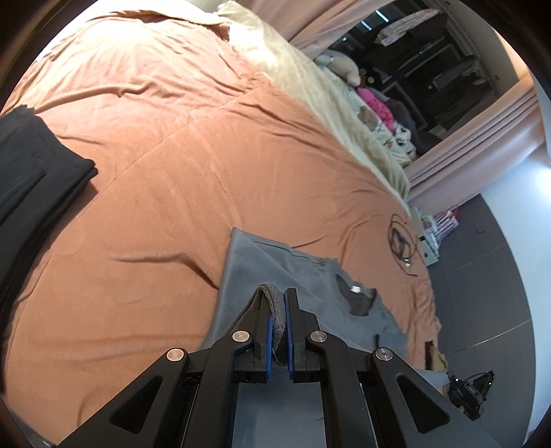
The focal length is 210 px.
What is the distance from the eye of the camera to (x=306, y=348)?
75 millimetres

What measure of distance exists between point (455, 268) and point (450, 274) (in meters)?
0.066

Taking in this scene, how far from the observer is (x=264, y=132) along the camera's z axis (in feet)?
1.679

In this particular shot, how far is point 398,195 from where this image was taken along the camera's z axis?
1084mm

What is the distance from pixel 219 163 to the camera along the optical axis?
1.192 ft

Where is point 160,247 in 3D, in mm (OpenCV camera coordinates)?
(-140, 11, 228)

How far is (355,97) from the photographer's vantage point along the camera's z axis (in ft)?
3.859

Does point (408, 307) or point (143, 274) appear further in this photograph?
point (408, 307)

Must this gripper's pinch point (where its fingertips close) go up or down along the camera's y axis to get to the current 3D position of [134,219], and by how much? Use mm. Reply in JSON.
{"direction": "up", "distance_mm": 59}

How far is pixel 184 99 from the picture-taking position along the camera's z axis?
1.230 ft

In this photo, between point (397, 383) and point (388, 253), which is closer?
point (397, 383)

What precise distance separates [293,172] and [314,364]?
1.584 ft

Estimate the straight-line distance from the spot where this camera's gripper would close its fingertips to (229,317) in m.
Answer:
0.137

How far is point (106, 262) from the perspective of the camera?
17.9cm

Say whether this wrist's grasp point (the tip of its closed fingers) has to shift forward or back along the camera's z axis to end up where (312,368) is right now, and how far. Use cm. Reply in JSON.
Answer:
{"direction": "back", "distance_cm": 6.6}

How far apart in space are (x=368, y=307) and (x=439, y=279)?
1586 millimetres

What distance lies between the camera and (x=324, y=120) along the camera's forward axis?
2.490 feet

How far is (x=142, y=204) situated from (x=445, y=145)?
1751 millimetres

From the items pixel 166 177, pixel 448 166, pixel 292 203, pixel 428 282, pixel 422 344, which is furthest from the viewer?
pixel 448 166

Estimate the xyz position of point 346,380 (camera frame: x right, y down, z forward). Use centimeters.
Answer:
(2.2, 4.4, 5.3)

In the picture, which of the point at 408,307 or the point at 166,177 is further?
the point at 408,307

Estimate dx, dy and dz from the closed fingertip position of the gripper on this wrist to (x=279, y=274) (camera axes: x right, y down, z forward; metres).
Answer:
(0.003, 0.019, 0.186)

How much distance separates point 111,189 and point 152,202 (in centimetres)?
6.4

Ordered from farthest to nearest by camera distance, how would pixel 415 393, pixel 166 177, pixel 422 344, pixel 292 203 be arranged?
pixel 422 344, pixel 292 203, pixel 166 177, pixel 415 393

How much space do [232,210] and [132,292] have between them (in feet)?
0.654

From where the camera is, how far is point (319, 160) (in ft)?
1.965

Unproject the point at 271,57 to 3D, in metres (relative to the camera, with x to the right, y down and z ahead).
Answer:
(-0.024, -0.746, 0.637)
